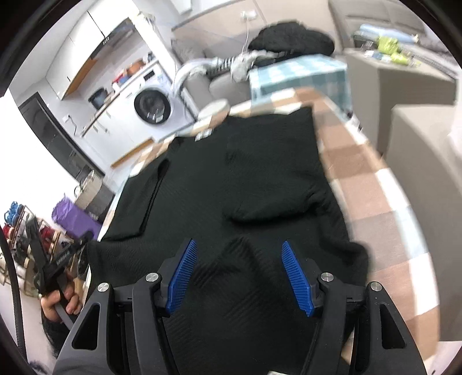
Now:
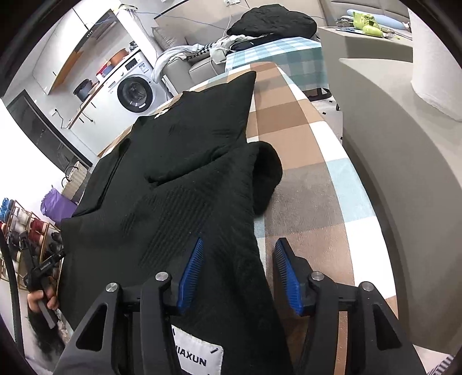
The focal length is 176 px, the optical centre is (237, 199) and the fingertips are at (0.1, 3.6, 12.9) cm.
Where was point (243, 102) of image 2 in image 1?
[310, 141]
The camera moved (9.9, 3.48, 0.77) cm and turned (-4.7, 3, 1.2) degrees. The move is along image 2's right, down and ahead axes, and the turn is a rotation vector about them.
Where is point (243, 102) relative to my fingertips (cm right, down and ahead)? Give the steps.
In image 1: (310, 141)
Lens distortion: too large to triangulate
Depth by eye ≈ 25.5 cm
Right of the camera ≈ 0.9 cm
Down from the camera ≈ -15.8 cm
From the fingertips = (right, down, depth) - fingertips = (0.9, -15.8, 25.5) - (0.1, 3.6, 12.9) = (0.8, -19.4, 12.6) cm
Between the fingers? no
